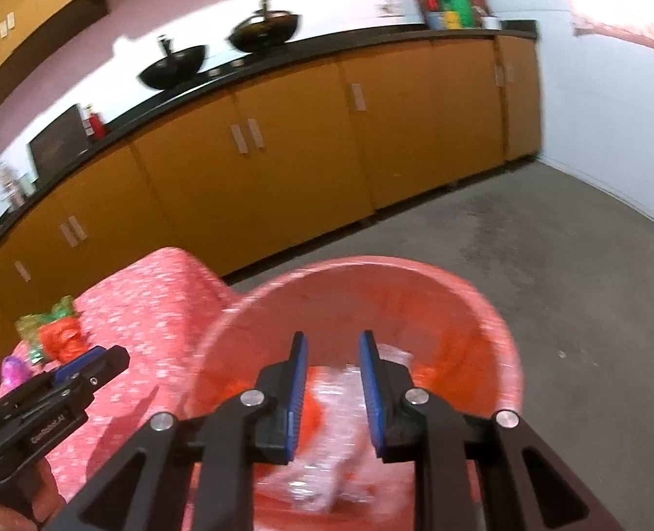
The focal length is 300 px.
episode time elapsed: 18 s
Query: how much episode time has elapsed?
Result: 18 seconds
Query: Camera-to-spot at pixel [278, 256] range?
Result: 1283 millimeters
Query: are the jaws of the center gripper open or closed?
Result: The jaws are open, with a clear gap between the tips.
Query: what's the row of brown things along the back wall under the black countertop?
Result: Wooden cabinets
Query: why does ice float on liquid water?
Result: Ice is less dense than liquid water because its molecules spread out as it freezes.
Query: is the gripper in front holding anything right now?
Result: No, there's nothing between its two fingertips.
Query: If I'm looking through this camera, how far away is the red bin at [491, 340]?
Result: 198 millimeters
